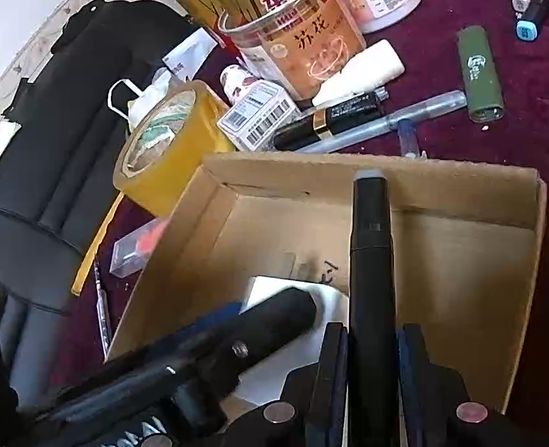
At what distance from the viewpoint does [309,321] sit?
15.2 cm

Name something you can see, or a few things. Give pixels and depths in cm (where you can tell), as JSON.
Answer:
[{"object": "white block", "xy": [270, 293]}, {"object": "green lighter", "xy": [480, 74], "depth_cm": 19.7}, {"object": "black marker", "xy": [372, 277], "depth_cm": 12.9}]

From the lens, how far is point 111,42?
116.2cm

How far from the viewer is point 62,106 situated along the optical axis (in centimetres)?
106.2

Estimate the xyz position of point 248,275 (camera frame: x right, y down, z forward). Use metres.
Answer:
(-0.016, 0.030, 0.234)

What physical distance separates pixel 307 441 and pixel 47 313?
110.8cm

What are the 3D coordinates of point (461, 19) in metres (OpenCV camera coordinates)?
(0.130, -0.155, 0.246)

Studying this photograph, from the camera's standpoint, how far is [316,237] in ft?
0.703

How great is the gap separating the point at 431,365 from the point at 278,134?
0.199m

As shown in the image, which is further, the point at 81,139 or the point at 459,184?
the point at 81,139

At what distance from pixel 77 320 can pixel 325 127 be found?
0.292 m

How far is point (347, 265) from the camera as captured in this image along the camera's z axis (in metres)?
0.193

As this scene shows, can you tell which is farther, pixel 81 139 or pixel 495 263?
pixel 81 139

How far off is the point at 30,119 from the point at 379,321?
1.228 meters

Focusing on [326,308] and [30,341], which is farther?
[30,341]

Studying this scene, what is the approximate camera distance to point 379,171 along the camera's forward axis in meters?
0.166

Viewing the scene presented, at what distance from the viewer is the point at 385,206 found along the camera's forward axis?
0.476 ft

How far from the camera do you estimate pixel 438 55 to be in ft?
0.782
